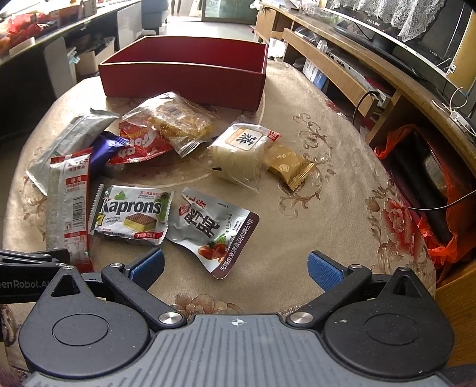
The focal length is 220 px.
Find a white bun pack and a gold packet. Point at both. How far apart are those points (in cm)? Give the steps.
White bun pack: pixel (238, 152), depth: about 21.8 cm
Gold packet: pixel (287, 168), depth: about 25.4 cm
Offset across the image: about 5.9 cm
Depth offset = 25.4 - 21.8 = 3.6 cm
Straight-line distance = sqrt(offset across the image^2 + depth offset^2) = sqrt(5.9^2 + 3.6^2) = 6.9 cm
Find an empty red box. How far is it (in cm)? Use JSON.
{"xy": [184, 68], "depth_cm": 27.1}
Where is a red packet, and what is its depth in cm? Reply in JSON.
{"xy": [140, 143], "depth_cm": 24.6}
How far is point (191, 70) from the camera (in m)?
0.274
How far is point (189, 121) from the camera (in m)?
0.236
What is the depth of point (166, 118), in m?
0.224
